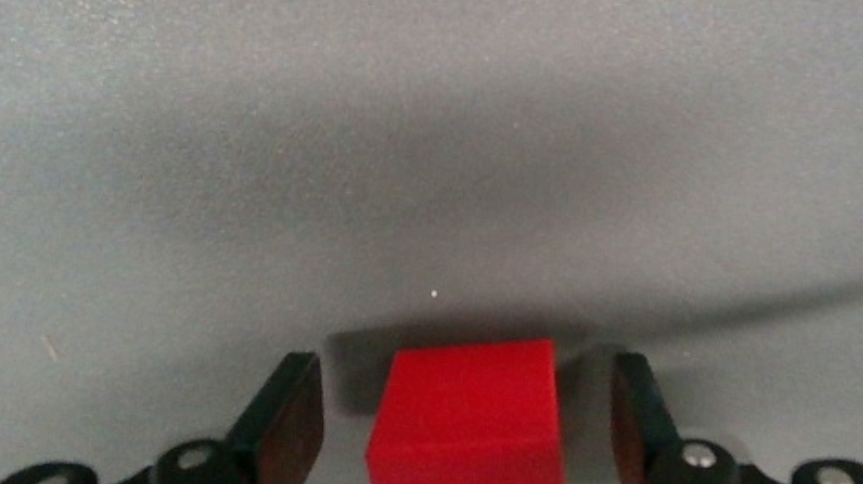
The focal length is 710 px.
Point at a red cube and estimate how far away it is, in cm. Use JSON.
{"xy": [470, 450], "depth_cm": 12.1}
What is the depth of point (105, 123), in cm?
14.3
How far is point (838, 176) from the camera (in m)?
0.143
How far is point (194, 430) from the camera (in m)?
0.159
